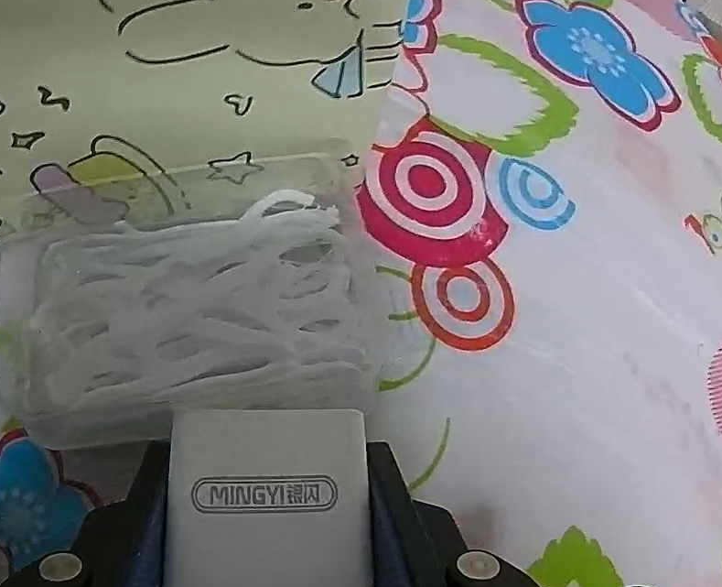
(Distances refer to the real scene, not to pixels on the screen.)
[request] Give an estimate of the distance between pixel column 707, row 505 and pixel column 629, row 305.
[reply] I get 0.067 m.
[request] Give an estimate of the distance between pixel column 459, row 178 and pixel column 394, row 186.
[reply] I get 0.022 m.
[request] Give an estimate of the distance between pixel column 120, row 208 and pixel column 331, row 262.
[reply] I get 0.053 m.
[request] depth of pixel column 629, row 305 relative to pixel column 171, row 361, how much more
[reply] Pixel column 629, row 305 is farther by 0.046 m.
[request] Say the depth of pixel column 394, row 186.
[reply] That's 0.165 m.
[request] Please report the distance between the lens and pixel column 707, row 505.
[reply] Depth: 0.139 m.
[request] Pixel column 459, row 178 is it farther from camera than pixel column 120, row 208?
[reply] Yes
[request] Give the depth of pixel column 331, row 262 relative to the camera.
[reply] Depth: 0.134 m.
